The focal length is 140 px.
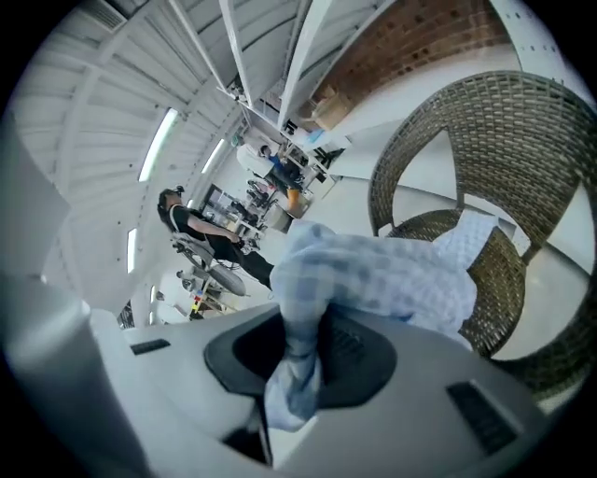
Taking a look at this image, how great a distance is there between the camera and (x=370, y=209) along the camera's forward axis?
400 millimetres

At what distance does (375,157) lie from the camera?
3.433 feet

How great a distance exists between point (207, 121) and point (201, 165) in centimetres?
151.1

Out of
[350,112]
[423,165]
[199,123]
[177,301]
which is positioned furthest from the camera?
[177,301]

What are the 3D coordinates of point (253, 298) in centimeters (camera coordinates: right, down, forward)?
(-79.0, 100.2, 206.6)

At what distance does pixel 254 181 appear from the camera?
14.129 ft

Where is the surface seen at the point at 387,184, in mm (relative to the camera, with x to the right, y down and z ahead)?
(247, -149, 360)

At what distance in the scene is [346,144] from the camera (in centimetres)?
185.3

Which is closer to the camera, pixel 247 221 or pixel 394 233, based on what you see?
pixel 394 233

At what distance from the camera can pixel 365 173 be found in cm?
109.0

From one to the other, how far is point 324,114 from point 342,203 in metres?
0.874

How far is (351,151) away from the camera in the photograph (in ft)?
4.997

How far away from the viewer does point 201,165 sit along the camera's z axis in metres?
3.689

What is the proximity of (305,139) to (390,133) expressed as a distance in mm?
912

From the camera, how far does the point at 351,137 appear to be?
1.629m

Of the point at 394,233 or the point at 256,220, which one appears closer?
the point at 394,233

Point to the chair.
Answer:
(522, 132)

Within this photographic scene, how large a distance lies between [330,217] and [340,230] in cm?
29.2
